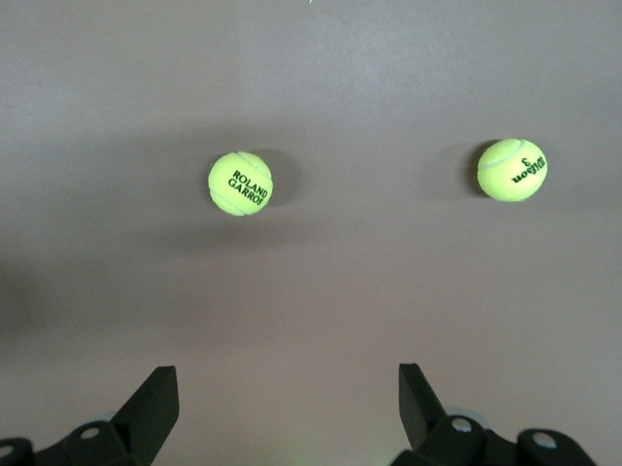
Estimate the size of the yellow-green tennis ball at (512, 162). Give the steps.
True span ≈ 6.6 cm
Edge pixels: (512, 139), (512, 201)
Span in pixels = 201 - 139 = 62 px
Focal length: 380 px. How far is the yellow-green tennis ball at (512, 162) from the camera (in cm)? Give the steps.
Distance = focal length × true span / span in pixels = 380 × 6.6 / 62 = 40.5 cm
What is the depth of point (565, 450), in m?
0.091
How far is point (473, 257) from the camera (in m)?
0.482
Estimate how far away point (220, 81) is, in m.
0.400
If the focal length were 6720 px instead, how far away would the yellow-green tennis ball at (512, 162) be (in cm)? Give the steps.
Distance = focal length × true span / span in pixels = 6720 × 6.6 / 62 = 715.4 cm
